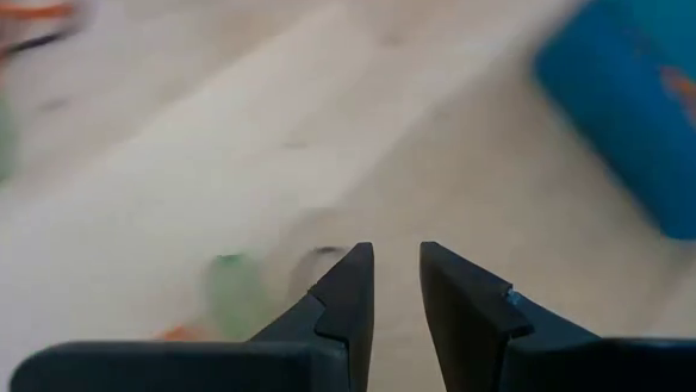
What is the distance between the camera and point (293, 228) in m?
0.205

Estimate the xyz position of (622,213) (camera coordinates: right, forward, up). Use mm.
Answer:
(187, 255, -12)

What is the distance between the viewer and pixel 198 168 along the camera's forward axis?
20.0 cm

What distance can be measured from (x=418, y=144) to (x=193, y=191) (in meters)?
0.128

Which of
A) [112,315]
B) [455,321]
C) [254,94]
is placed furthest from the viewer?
[254,94]

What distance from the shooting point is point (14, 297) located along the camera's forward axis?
0.173m

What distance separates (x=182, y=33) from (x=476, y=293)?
20.6 cm

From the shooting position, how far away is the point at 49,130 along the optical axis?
18.7 cm

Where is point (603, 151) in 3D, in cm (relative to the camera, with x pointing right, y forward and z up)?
(17.2, 25.3, 3.0)

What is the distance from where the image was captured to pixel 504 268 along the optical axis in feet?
0.751

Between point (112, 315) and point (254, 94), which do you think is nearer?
point (112, 315)

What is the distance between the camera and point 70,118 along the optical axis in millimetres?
190

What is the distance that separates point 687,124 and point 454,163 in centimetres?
12.2

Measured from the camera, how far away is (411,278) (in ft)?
0.705

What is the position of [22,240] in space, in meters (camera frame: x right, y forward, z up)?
(-0.148, 0.177, -0.020)

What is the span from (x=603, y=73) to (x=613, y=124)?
0.127ft

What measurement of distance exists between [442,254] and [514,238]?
160 millimetres

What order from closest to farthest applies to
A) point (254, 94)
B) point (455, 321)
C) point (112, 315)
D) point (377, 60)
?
point (455, 321) → point (112, 315) → point (254, 94) → point (377, 60)

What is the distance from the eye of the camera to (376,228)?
0.706 ft

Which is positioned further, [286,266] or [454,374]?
[286,266]

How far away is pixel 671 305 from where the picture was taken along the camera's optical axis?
0.252 m

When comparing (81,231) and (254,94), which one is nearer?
(81,231)

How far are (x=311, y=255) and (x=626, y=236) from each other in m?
0.213
